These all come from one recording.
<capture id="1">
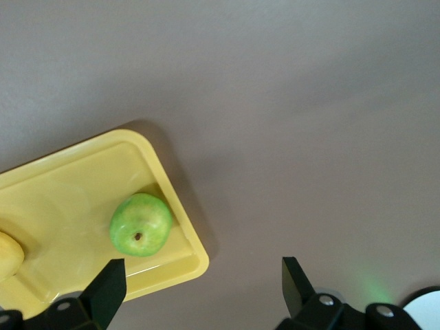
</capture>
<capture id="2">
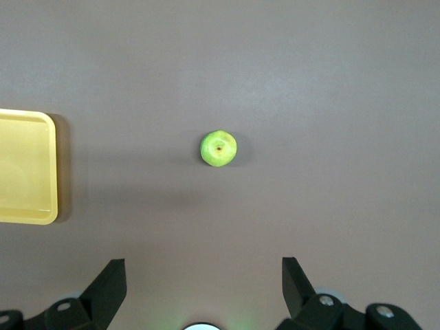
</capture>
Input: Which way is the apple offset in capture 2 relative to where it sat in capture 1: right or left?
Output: right
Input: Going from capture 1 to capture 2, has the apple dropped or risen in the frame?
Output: risen
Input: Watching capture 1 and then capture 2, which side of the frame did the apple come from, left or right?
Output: left
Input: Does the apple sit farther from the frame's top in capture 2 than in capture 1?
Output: no
